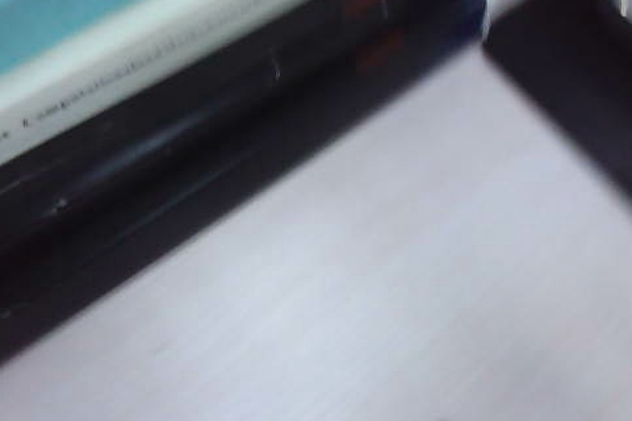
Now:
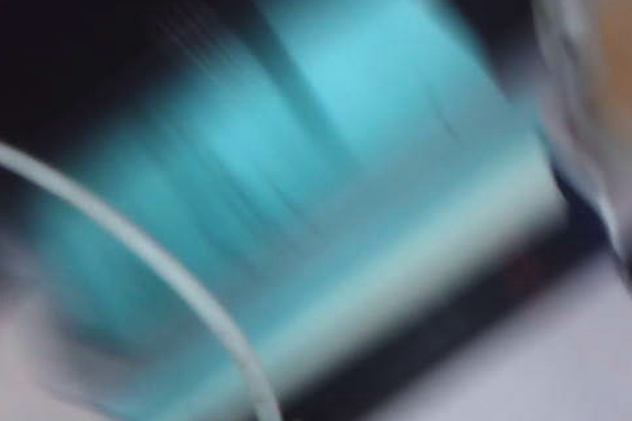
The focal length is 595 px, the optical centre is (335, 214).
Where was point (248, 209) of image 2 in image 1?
out of view
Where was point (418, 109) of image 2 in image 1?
out of view
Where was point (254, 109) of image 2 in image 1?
out of view
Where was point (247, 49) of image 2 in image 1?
out of view
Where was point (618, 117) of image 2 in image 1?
out of view
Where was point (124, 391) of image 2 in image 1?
out of view
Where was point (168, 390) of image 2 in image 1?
out of view
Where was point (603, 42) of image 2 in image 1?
out of view
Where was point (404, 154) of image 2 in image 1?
out of view
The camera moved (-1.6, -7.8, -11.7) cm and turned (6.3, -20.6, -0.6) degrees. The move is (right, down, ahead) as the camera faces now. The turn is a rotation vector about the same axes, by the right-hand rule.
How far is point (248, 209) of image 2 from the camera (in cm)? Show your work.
Same point in image 1: out of view, so can't triangulate
Depth by eye: about 30.4 cm
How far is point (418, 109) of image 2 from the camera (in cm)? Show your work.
Same point in image 1: out of view, so can't triangulate
Depth by eye: about 30.6 cm
